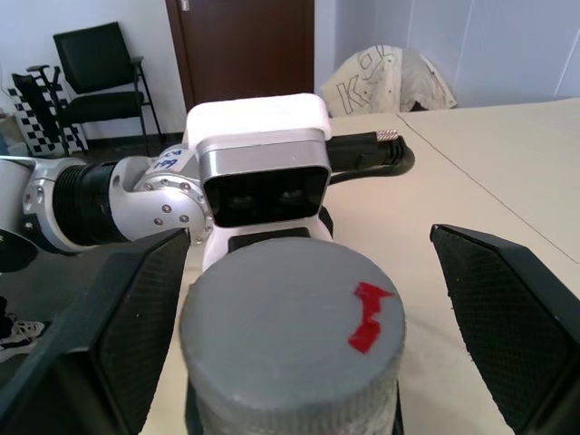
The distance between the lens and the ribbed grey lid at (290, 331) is 69 millimetres.
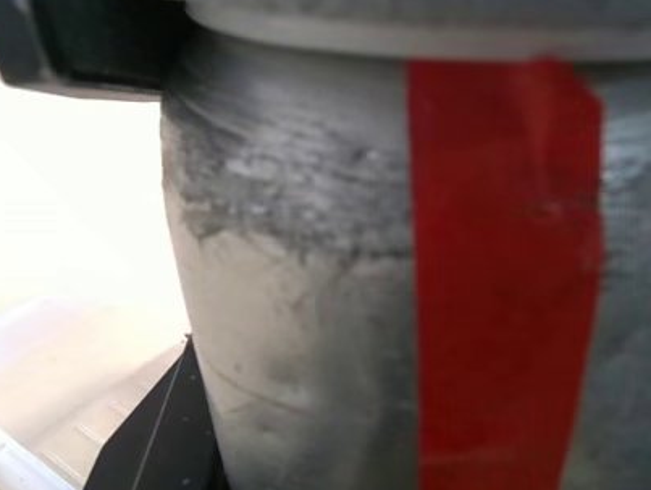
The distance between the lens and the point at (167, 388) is 72 millimetres.
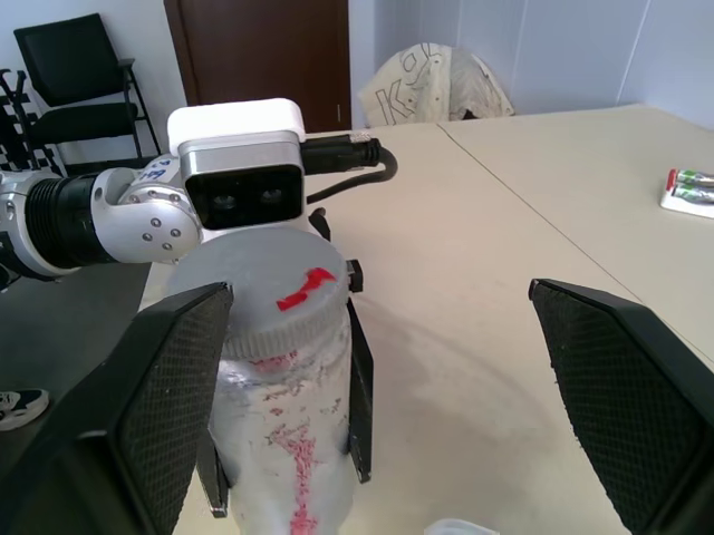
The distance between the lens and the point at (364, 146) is 188 millimetres.
